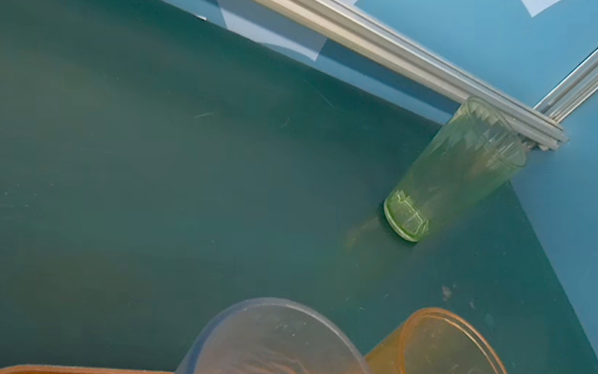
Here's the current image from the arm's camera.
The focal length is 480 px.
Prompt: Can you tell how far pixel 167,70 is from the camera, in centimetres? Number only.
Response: 46.0

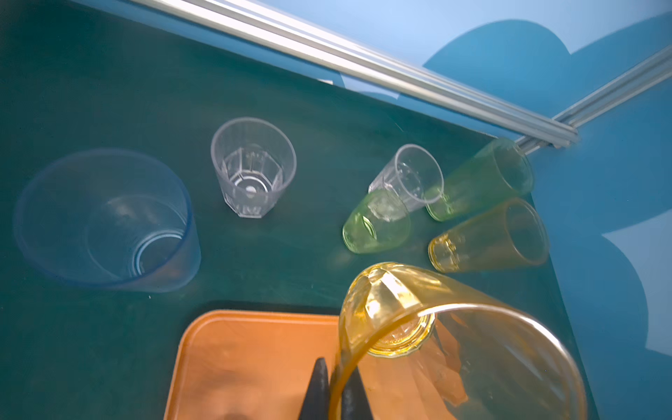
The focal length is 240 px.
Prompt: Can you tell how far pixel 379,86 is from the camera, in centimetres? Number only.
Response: 44.7

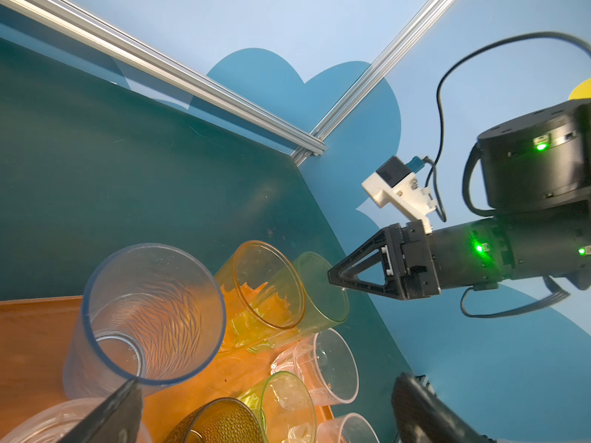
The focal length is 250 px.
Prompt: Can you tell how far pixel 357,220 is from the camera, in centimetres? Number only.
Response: 77.7

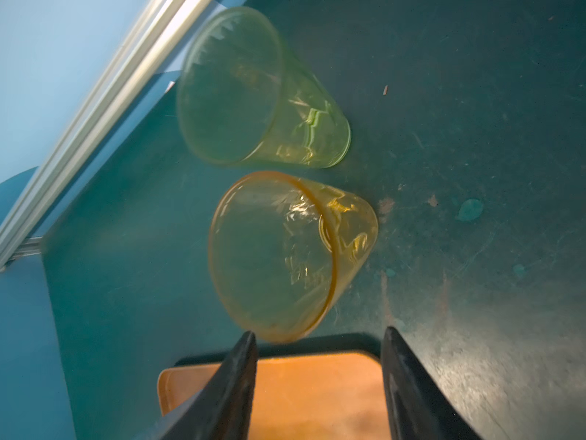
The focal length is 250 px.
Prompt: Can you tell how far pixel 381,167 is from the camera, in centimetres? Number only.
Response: 22.6

